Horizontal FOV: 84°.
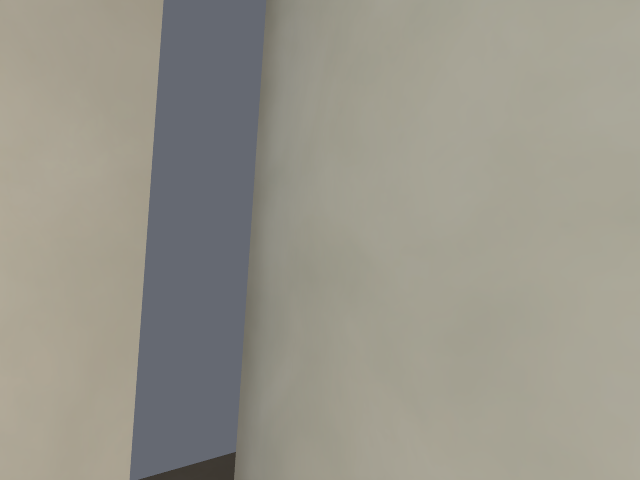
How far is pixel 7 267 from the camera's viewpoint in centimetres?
47.8

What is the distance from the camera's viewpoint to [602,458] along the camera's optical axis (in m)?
0.249

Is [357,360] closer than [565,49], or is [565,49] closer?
[565,49]

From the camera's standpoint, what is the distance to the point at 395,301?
417 mm

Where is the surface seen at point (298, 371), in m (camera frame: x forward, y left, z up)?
(0.583, 0.035, -0.215)

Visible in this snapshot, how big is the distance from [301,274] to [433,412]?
0.297m

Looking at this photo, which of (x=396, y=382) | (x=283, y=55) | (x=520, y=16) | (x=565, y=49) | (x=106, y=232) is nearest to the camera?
(x=565, y=49)

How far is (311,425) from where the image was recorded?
0.543m

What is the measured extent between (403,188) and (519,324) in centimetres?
19.0

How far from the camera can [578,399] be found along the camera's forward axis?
10.33 inches

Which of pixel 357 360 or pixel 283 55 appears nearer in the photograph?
pixel 357 360

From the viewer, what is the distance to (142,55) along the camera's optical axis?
1.846ft

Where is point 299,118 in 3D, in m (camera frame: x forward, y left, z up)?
(0.631, 0.036, 0.215)

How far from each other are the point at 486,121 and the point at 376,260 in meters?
0.197

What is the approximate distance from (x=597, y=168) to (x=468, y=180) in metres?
0.105

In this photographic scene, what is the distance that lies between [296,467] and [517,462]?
38.6 centimetres

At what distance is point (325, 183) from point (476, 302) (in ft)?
0.973

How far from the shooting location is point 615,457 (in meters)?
0.243

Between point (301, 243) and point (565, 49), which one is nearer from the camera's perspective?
point (565, 49)

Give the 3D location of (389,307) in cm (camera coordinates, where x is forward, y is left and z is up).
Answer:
(42.4, -8.3, -8.0)

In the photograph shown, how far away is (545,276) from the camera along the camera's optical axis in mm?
286

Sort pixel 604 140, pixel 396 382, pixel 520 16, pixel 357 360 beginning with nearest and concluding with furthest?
pixel 604 140 < pixel 520 16 < pixel 396 382 < pixel 357 360

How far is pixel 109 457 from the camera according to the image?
0.551 metres
